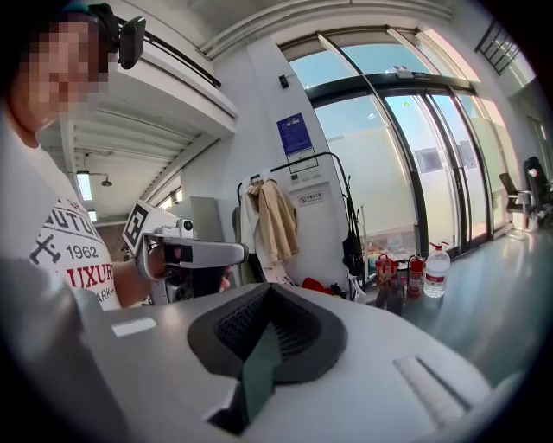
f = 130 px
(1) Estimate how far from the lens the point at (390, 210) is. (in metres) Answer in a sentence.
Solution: It's roughly 1.28 m from the lens.
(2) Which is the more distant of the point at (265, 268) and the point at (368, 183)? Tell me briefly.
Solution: Probably the point at (368, 183).
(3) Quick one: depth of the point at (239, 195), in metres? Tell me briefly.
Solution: Looks like 1.38 m.
